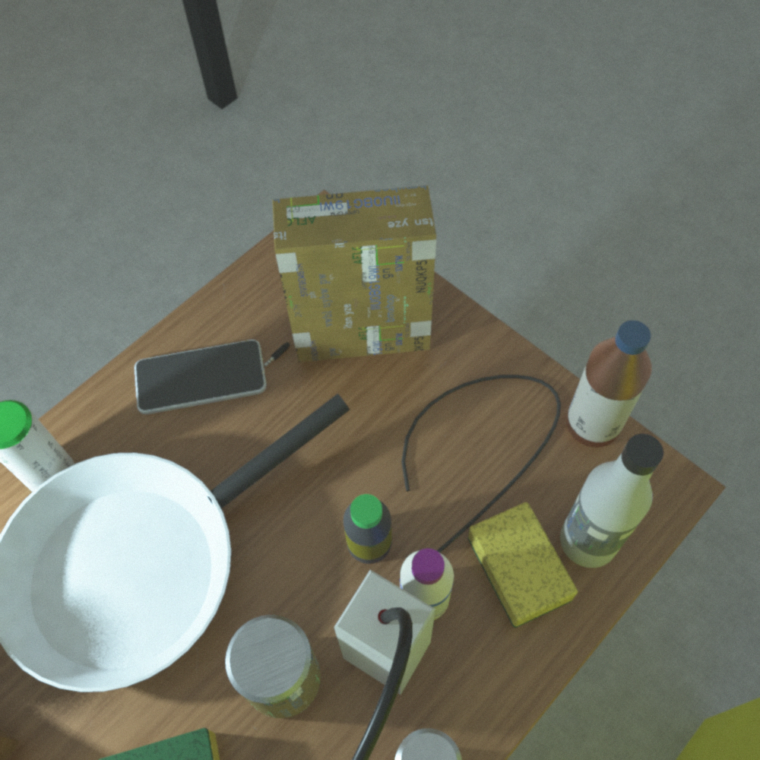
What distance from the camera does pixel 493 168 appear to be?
207.4 cm

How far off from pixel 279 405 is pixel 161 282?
3.486 feet

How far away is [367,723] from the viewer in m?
0.809

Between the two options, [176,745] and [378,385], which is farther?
[378,385]

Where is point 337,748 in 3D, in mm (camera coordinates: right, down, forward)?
(-40, 347, 799)

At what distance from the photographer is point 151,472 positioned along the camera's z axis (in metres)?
0.906

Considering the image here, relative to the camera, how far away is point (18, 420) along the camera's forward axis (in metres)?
0.820

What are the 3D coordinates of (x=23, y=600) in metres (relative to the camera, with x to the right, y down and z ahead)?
(-0.361, 0.223, 0.860)

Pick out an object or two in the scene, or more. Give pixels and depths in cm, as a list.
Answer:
- box [357, 271]: 85.3 cm
- can [29, 446]: 83.0 cm

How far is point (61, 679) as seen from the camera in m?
0.799

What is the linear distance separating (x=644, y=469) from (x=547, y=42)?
189.0 cm

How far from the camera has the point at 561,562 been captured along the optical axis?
2.773 feet

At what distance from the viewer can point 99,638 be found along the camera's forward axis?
0.848 metres

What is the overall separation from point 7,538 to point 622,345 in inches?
25.06

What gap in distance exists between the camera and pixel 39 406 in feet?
5.859

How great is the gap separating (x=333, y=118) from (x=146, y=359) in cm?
134.0

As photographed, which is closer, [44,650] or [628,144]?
[44,650]

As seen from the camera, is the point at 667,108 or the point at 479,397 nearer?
the point at 479,397
